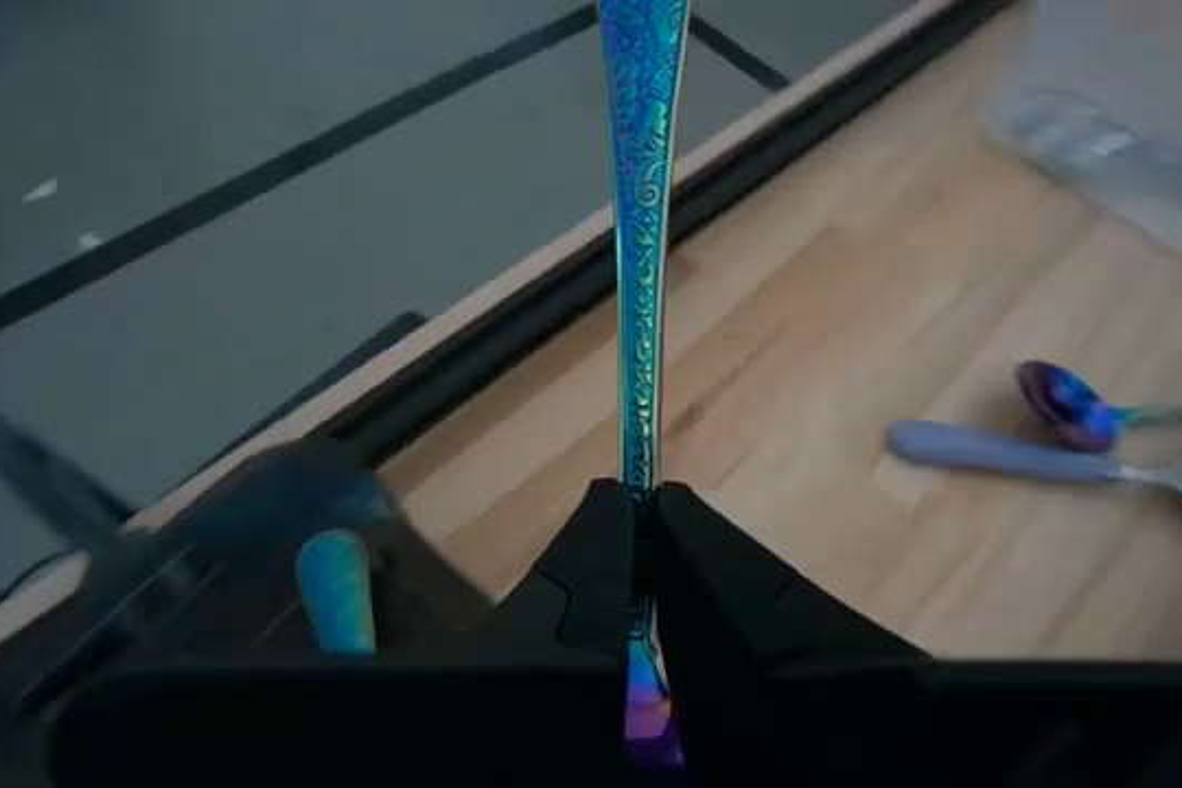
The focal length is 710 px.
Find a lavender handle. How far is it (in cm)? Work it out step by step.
Location: (924, 441)
Endpoints: (887, 437), (1119, 470)
Span in the image = sqrt((1119 - 887)**2 + (470 - 437)**2) = 234 px
Physical span ~ 10.0 cm
Depth = focal length * physical span / span in the image = 710 * 10.0 / 234 = 30.3 cm
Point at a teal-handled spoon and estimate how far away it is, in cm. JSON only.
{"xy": [1086, 419], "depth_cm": 29.5}
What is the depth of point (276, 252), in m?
1.363
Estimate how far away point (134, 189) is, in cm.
138.5
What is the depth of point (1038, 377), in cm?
29.8
